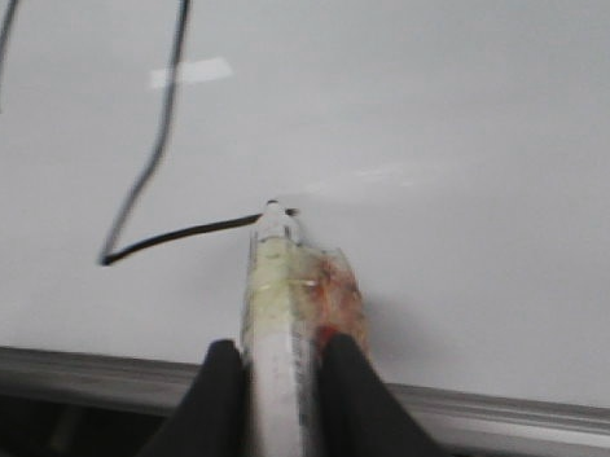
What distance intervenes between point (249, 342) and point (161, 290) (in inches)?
5.61

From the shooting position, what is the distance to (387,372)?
21.6 centimetres

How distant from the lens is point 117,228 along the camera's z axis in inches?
9.59

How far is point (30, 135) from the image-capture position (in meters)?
0.25

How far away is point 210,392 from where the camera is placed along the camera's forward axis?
0.09 m

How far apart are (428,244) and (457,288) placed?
0.02 m

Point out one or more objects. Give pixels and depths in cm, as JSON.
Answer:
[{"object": "white marker", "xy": [281, 307], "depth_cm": 11.9}]

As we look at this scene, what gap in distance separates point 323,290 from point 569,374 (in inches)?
3.92

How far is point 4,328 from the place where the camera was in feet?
0.93

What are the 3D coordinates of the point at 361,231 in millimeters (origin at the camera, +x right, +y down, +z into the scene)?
(18, 1, 204)

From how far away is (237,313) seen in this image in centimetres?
23.3

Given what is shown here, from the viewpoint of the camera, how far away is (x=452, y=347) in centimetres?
20.4

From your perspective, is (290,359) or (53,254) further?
(53,254)

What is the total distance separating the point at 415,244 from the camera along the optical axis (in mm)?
199

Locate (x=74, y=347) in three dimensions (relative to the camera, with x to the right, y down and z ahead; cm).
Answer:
(-9.8, 5.1, 26.9)

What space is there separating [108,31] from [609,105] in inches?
6.47

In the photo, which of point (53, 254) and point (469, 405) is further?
point (53, 254)

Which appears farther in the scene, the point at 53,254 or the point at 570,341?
the point at 53,254
